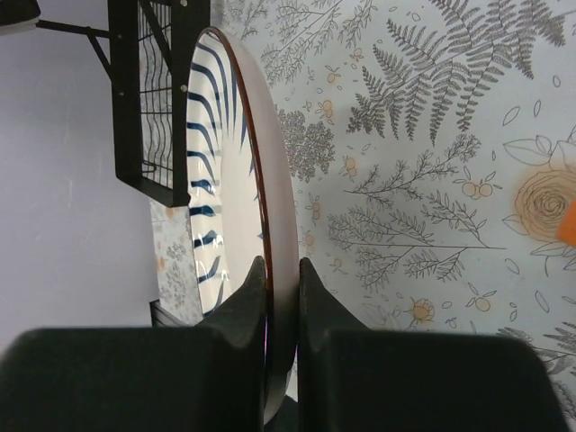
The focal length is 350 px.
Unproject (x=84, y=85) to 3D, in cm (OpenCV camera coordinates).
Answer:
(-41.5, -27.4, 71.1)

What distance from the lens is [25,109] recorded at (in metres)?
0.656

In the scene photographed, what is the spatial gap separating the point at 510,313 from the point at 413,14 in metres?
0.211

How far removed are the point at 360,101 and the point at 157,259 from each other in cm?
62.0

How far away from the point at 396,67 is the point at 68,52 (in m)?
0.704

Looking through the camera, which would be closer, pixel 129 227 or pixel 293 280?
pixel 293 280

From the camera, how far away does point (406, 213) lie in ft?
0.885

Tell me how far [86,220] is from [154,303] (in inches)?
9.54

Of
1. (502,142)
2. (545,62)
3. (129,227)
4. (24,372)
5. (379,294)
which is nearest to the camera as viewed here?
(24,372)

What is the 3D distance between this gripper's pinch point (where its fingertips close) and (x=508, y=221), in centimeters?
15.1

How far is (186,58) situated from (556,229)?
1.332 ft

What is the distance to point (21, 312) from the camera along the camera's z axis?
2.208 ft

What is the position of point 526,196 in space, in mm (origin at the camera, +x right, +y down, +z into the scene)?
(140, -14, 205)

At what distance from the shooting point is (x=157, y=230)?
742 millimetres

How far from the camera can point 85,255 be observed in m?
0.736

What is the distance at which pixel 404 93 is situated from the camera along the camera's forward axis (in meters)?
0.259

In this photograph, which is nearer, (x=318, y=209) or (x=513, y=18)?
(x=513, y=18)

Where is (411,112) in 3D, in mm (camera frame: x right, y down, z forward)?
(90, -78, 256)

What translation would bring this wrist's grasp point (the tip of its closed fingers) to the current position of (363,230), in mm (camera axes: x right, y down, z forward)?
(66, -10, 156)

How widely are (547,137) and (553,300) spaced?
0.303 feet

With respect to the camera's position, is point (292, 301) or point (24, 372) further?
point (292, 301)

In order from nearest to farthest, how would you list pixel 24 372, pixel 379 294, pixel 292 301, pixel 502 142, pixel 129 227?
pixel 24 372
pixel 292 301
pixel 502 142
pixel 379 294
pixel 129 227

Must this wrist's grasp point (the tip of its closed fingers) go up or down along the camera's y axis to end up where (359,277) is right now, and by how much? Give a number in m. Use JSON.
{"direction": "down", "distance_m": 0.032}

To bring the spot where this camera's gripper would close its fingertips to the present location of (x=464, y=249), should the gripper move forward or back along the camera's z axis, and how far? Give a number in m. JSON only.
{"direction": "forward", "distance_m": 0.088}

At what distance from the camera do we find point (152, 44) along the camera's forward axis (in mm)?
586

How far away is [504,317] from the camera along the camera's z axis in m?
0.222

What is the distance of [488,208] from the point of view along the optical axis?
0.222 meters
